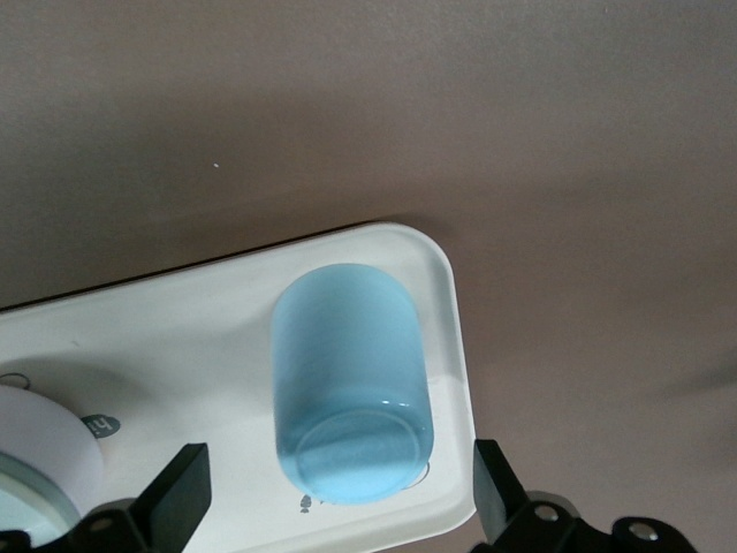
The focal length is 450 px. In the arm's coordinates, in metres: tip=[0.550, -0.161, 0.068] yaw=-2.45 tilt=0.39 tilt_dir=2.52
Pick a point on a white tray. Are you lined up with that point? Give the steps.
White tray: pixel (162, 354)
Going straight down, the gripper lands at: (344, 450)
Offset right in the image ≈ -0.087 m
Offset up in the image ≈ -0.002 m
Image right, in the arm's axes = (cos(yaw), sin(yaw)) = (cos(-2.45), sin(-2.45)) = (-0.770, -0.638)
Image up, in the arm's axes = (-sin(yaw), cos(yaw)) = (0.638, -0.770)
Move = offset right · image right + offset up · image up = -0.087 · (-0.770, -0.638) + (-0.002) · (0.638, -0.770) = (0.066, 0.057) m
Goal = tip + move = (0.550, -0.161) + (0.066, 0.057) = (0.616, -0.104) m
Length of the move = √(0.066² + 0.057²) = 0.087 m
Lined up (within 0.02 m)? 0.087 ≥ 0.02, so no
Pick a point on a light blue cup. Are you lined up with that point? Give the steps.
Light blue cup: pixel (351, 402)
Going straight down, the gripper lands at: (344, 450)
Offset right in the image ≈ 0.004 m
Offset up in the image ≈ 0.029 m
Image right, in the arm's axes = (cos(yaw), sin(yaw)) = (cos(-2.45), sin(-2.45)) = (-0.770, -0.638)
Image up, in the arm's axes = (-sin(yaw), cos(yaw)) = (0.638, -0.770)
Move = offset right · image right + offset up · image up = 0.004 · (-0.770, -0.638) + 0.029 · (0.638, -0.770) = (0.015, -0.025) m
Goal = tip + move = (0.550, -0.161) + (0.015, -0.025) = (0.565, -0.186) m
Length of the move = √(0.015² + (-0.025)²) = 0.029 m
Lined up (within 0.02 m)? 0.029 ≥ 0.02, so no
